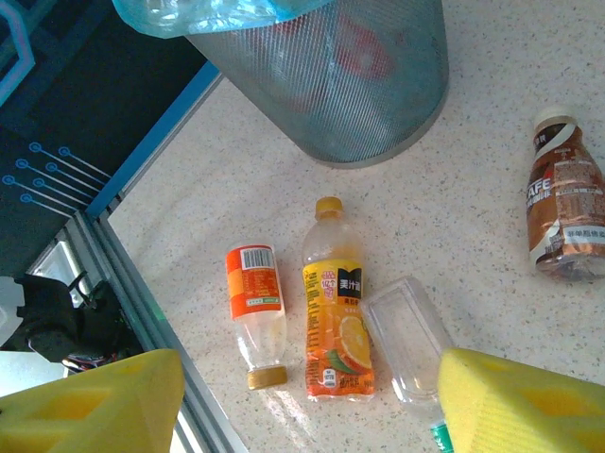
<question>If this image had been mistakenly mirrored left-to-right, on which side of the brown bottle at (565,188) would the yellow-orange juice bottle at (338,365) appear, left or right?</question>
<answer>Right.</answer>
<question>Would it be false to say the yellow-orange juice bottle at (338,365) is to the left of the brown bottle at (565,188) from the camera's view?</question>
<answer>No.</answer>
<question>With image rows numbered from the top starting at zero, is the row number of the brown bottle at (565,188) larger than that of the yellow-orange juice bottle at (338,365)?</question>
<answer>No.</answer>
